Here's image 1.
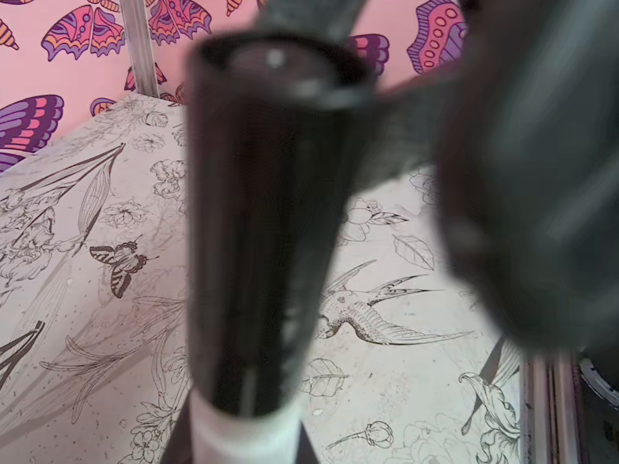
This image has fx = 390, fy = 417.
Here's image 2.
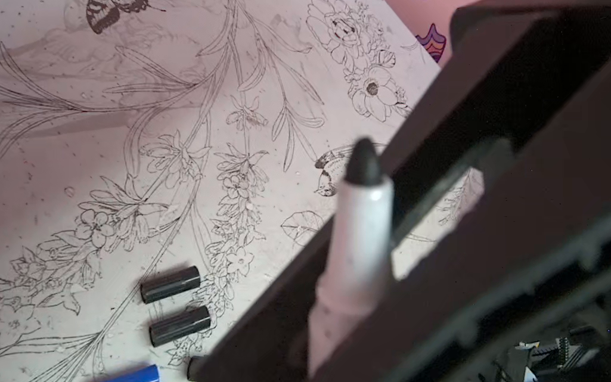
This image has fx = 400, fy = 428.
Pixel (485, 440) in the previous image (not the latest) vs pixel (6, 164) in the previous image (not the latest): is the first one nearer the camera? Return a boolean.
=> true
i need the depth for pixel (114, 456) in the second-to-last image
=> That's 30.9 centimeters.
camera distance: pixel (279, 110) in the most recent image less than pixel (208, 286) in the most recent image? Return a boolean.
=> false
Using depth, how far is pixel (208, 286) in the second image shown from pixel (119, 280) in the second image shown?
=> Around 5.5 centimeters, point to point.
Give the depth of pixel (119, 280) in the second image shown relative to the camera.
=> Roughly 26.8 centimeters from the viewpoint.
